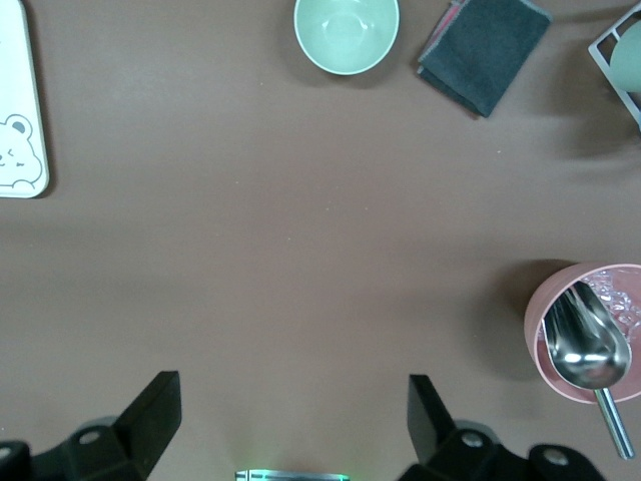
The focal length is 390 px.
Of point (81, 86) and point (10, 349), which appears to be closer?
point (81, 86)

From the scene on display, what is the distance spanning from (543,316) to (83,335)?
2.171 ft

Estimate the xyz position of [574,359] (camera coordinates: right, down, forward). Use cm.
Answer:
(34.2, 15.9, 52.2)

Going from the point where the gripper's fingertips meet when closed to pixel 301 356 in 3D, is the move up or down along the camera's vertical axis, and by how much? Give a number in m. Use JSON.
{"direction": "down", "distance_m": 0.118}

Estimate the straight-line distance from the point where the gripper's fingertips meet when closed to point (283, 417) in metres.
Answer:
0.521

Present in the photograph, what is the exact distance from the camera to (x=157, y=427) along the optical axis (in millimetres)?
129

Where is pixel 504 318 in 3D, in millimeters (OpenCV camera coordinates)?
(275, 115, 584)

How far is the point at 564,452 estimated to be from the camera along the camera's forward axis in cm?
9.6

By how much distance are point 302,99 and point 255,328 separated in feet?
1.111

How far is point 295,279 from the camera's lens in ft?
1.881

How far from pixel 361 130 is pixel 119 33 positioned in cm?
33.7

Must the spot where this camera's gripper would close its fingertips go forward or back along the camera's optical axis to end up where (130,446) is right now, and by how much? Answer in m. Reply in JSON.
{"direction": "back", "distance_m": 0.051}

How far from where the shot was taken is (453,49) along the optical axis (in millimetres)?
478

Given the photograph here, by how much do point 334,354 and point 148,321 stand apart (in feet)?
0.950

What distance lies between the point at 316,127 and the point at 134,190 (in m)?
0.271

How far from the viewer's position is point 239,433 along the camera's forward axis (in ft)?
2.094

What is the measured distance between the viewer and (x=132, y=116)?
20.50 inches

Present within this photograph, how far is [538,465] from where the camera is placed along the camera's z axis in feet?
0.309

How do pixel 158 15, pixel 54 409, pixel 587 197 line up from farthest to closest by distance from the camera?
pixel 54 409 > pixel 587 197 > pixel 158 15

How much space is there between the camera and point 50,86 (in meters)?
0.513

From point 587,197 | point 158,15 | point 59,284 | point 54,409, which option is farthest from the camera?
point 54,409

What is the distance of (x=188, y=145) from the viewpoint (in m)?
0.529

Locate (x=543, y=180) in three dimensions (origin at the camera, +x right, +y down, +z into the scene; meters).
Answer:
(0.306, -0.085, 0.535)

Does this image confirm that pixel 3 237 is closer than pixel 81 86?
No

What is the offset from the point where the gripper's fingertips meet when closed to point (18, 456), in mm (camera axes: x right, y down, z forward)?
(-66, -5, -66)

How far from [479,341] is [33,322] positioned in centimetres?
68.9

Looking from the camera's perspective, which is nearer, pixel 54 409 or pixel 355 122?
pixel 355 122
